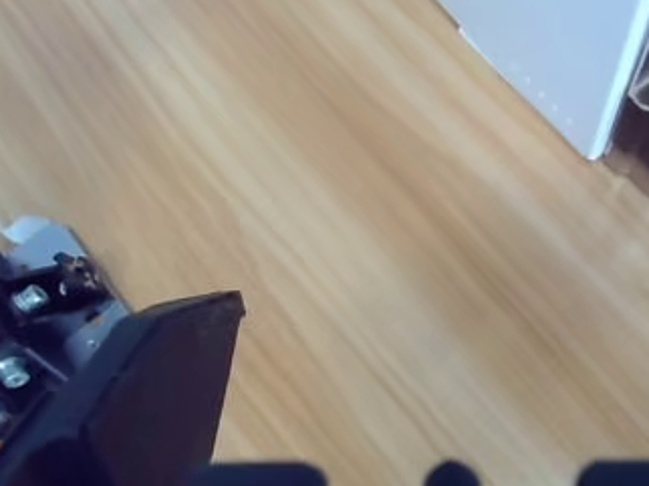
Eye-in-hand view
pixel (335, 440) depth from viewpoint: 33.3 centimetres
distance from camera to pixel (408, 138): 38.2 centimetres
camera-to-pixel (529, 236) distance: 34.1 centimetres
